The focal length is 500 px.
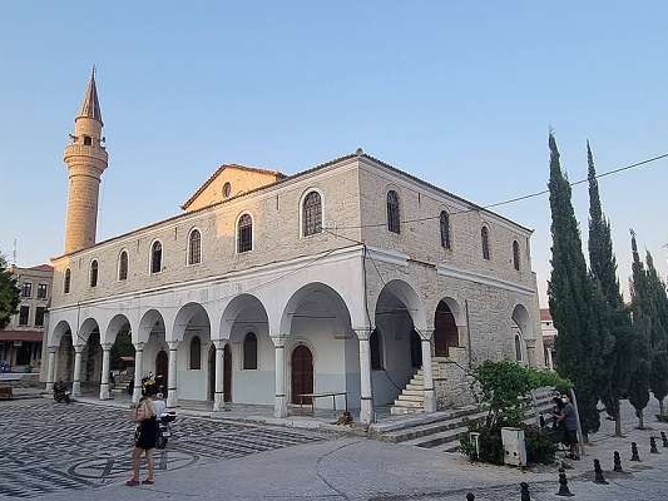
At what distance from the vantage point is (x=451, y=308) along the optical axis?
17.2 meters

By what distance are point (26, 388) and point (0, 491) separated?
23.9 metres

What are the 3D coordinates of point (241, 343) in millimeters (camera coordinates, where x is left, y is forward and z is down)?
(3655, 19332, 3666)

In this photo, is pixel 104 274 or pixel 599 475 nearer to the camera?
pixel 599 475

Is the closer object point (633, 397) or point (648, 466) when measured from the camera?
point (648, 466)

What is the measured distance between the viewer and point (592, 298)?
513 inches

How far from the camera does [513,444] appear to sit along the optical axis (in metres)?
9.08

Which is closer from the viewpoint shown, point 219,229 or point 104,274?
point 219,229

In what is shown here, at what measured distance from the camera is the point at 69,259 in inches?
1021

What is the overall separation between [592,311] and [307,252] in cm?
769

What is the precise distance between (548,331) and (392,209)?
36.5 meters

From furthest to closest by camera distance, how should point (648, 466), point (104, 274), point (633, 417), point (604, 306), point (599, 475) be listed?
1. point (104, 274)
2. point (633, 417)
3. point (604, 306)
4. point (648, 466)
5. point (599, 475)

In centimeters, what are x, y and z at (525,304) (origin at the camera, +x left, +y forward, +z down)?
(-820, 2162, 234)

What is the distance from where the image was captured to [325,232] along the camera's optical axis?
47.0 feet

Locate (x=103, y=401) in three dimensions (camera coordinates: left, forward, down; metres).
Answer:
(10.05, 21.17, 6.57)

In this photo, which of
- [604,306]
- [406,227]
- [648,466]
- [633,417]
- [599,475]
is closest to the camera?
[599,475]

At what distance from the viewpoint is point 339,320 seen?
16.6m

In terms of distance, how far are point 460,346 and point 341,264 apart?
5.80 metres

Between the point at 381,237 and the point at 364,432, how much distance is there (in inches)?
208

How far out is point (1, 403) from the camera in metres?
21.6

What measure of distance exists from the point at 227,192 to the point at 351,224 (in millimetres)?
8919

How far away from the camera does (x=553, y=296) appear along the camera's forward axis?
13.3m

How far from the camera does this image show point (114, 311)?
70.9 ft
